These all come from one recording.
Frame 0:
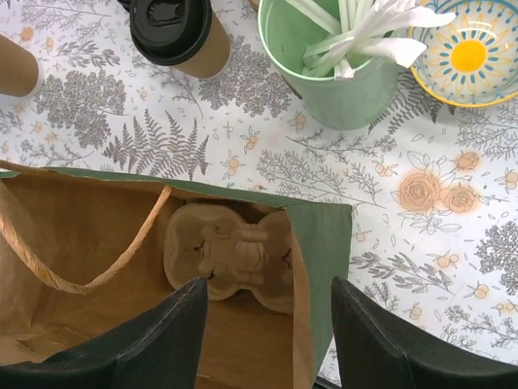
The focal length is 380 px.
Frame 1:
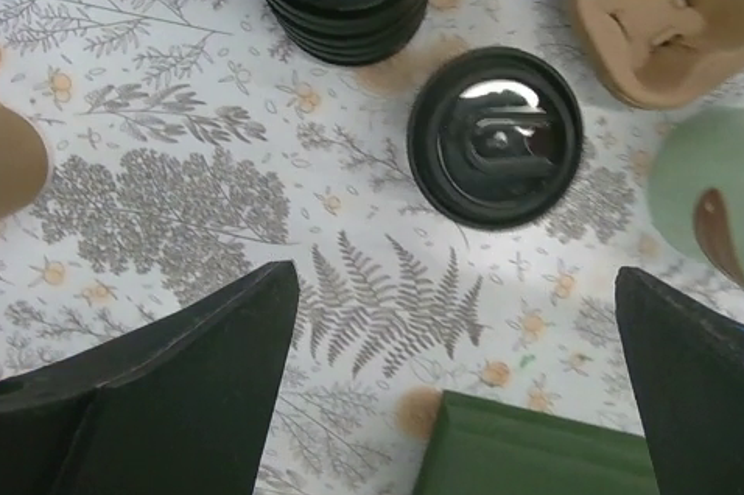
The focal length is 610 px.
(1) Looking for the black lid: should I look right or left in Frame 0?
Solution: left
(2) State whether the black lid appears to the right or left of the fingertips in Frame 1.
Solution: right
